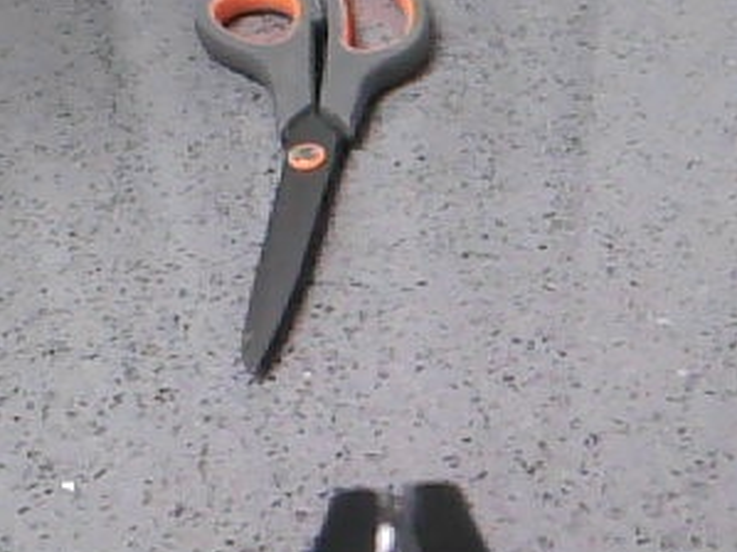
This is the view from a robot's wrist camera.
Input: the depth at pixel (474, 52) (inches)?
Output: 15.7 in
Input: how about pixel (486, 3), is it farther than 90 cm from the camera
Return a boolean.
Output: False
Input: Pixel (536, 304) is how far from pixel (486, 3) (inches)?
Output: 6.3 in
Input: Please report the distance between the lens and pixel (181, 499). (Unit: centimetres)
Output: 26.2 cm
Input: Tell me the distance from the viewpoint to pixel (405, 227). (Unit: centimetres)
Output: 32.9 cm
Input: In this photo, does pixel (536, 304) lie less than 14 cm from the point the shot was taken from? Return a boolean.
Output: False
